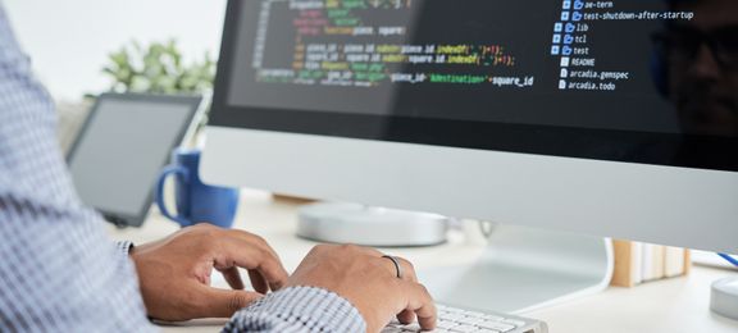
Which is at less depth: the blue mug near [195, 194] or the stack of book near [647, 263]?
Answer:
the stack of book
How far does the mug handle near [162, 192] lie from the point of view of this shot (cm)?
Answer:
170.4 cm
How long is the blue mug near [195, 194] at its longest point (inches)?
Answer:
4.7 in
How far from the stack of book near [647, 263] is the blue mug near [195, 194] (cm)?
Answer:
62.4 cm
